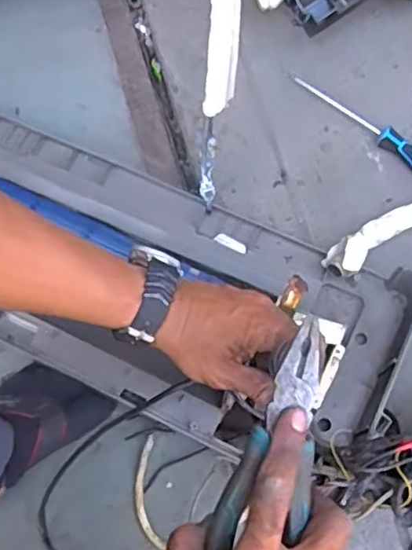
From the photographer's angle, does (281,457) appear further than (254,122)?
No

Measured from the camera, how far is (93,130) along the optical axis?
856 millimetres

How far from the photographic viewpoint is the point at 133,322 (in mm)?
442

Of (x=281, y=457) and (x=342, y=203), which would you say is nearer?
(x=281, y=457)

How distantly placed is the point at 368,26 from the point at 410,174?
219mm

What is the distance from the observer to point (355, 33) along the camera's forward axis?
843 millimetres

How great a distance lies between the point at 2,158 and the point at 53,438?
0.364 metres

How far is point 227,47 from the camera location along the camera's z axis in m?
0.695

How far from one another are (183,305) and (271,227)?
336 mm

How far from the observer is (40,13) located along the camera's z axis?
90.4 centimetres

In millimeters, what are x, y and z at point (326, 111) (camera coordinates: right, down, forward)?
(161, -216, 821)

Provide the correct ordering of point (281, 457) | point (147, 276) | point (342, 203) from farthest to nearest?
point (342, 203), point (147, 276), point (281, 457)

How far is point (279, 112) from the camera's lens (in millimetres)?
824

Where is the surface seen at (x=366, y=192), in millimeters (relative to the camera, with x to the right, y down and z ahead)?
(208, -105, 787)

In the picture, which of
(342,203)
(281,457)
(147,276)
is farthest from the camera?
(342,203)

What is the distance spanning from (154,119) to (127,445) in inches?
17.26

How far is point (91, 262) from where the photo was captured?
16.28 inches

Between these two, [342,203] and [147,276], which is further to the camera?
[342,203]

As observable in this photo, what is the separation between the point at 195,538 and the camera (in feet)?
1.165

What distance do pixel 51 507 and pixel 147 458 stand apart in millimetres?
122

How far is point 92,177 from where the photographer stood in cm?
79.0

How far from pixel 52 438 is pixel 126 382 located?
0.373 ft

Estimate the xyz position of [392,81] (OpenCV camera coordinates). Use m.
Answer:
(0.252, -0.259, 0.829)
